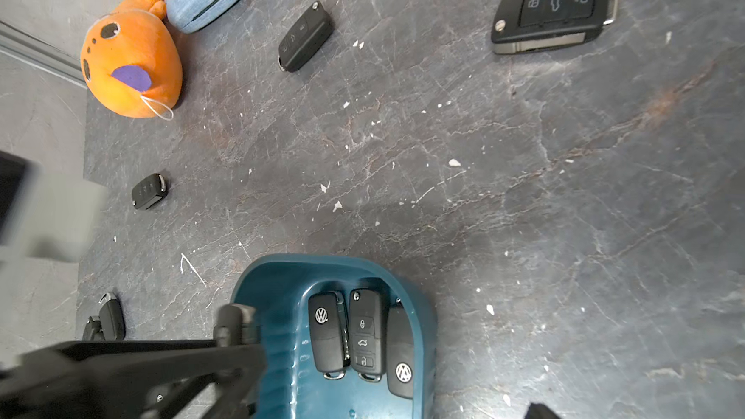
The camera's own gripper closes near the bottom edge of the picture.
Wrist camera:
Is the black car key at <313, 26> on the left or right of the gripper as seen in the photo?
Left
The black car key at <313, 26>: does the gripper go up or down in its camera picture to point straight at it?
Up
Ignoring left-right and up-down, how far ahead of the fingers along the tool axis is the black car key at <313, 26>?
266 millimeters
